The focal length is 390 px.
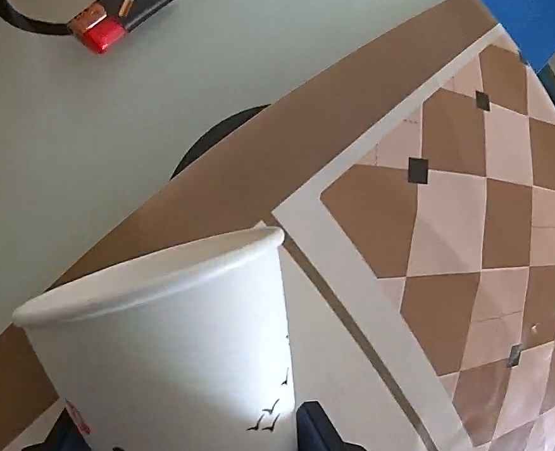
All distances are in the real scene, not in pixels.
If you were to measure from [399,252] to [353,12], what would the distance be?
0.464 feet

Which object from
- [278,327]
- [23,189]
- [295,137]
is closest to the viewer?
[278,327]

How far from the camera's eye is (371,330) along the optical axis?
17.8 centimetres

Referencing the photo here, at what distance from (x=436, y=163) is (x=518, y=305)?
10.8 centimetres

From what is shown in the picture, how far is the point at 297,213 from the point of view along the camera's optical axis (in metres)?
0.173

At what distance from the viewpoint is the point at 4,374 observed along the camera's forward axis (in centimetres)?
12.2

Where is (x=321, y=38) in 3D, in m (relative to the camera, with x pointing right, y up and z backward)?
(0.029, 0.103, -0.196)

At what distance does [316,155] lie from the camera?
181 millimetres

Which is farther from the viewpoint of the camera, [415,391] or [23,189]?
[415,391]

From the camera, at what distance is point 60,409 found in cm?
12.7

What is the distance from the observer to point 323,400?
0.165 meters

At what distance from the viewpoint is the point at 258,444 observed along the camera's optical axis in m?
0.081

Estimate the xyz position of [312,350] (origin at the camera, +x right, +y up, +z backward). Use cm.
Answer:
(1.7, -5.4, -16.6)

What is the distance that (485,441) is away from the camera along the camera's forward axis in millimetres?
199

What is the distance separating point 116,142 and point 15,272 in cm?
6.9

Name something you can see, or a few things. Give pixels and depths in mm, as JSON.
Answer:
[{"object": "white paper cup", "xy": [181, 382], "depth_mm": 69}, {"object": "checked cloth", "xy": [505, 206], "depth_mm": 224}]

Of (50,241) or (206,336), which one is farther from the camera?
(50,241)

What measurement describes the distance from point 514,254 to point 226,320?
223 millimetres
